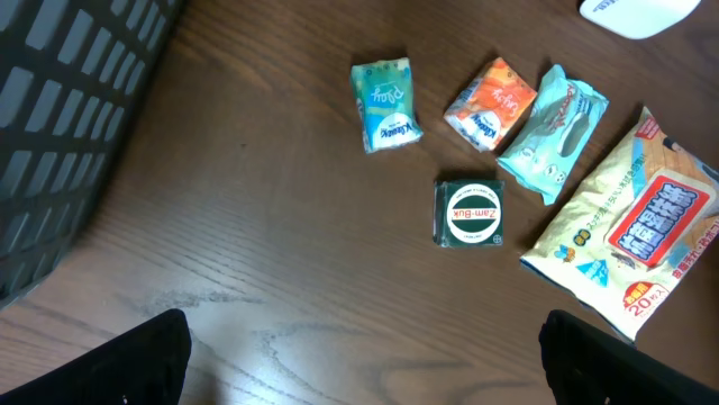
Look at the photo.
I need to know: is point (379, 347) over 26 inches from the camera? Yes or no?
no
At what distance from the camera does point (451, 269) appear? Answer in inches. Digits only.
14.5
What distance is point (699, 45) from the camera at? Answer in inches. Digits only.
16.1
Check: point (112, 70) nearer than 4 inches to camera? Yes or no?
no
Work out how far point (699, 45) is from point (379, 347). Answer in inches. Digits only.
19.2
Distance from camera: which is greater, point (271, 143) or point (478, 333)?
point (478, 333)
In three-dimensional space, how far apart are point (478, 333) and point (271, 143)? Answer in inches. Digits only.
11.1
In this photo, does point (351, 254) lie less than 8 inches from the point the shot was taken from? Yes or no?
no
